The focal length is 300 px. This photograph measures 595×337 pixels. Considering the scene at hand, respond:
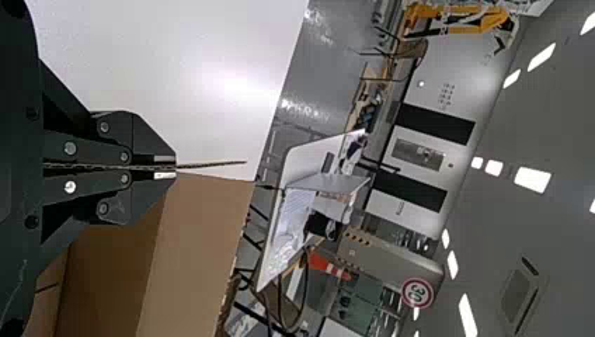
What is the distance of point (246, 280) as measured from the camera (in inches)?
67.84

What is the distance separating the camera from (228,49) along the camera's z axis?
0.412 meters

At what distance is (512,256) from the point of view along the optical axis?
405.1 centimetres

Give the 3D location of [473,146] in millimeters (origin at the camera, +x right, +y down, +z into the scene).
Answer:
(5136, -603, 8822)

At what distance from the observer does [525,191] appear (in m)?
4.459

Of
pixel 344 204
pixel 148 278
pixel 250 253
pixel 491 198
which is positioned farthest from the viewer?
pixel 491 198

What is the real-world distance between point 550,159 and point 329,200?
4158mm

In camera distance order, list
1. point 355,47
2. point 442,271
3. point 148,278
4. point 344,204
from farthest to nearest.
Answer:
point 442,271 → point 355,47 → point 344,204 → point 148,278

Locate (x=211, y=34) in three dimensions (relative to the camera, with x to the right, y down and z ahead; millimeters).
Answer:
(-107, -165, 374)

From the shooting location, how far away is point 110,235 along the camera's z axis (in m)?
0.251

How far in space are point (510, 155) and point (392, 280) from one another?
155.73 inches

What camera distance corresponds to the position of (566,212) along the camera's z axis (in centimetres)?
321.0

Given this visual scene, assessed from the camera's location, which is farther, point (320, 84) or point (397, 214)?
point (397, 214)

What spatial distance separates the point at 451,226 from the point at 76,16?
9567 millimetres

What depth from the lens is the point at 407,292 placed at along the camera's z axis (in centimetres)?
448.8

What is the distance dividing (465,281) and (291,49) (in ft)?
20.750

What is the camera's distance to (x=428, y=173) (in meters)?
9.368

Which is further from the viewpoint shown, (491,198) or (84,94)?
(491,198)

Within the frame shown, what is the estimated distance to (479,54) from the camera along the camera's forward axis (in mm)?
8550

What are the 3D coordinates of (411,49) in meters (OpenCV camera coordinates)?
(1.440, -1.487, 3.818)

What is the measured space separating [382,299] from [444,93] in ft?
22.461

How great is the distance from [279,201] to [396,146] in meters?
9.199
